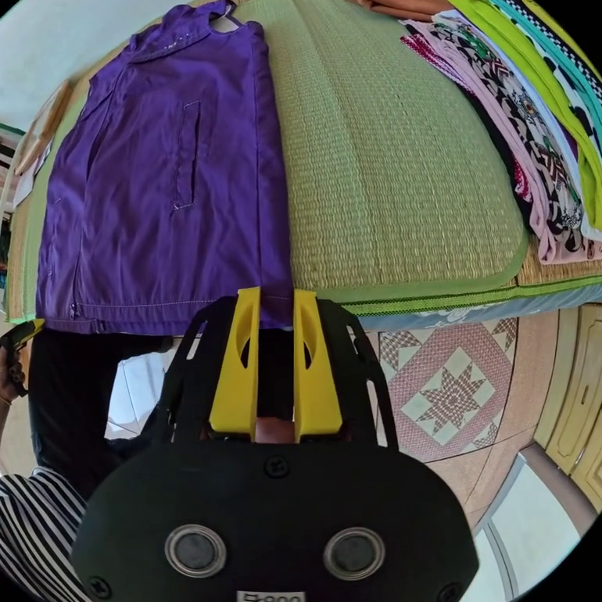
Camera distance of the spot at column 178, row 319 in millimeters? Number only. -> 243
What's the camera's distance to the spot at column 408, row 182 in millimeters? Number only. -> 215
Give me the direct distance from the spot at column 347, row 163 to the spot at column 285, row 223. Report lengths in millimeters. Number only. -> 103
Checking: how far is the spot at column 347, row 163 from my camera right now in millimeters? Number only. -> 220
What's the distance from my viewpoint to the spot at column 170, row 152 in millimeters? Number only. -> 243
What distance is there between the spot at column 155, row 283 and the spot at column 170, row 152 in millimeters? Number only. -> 197
Say the depth of the spot at column 285, row 223. Report lengths in millimeters. Number only. -> 224
